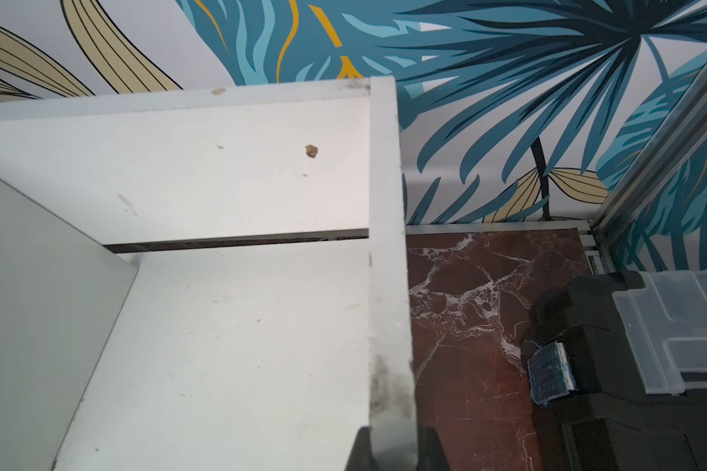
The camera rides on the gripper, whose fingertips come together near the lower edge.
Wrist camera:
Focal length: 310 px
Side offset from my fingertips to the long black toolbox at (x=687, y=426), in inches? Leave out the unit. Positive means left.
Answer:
-8.2
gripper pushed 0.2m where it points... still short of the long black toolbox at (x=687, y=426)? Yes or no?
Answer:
no
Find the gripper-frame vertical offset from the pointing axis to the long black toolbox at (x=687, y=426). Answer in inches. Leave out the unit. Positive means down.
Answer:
4.4
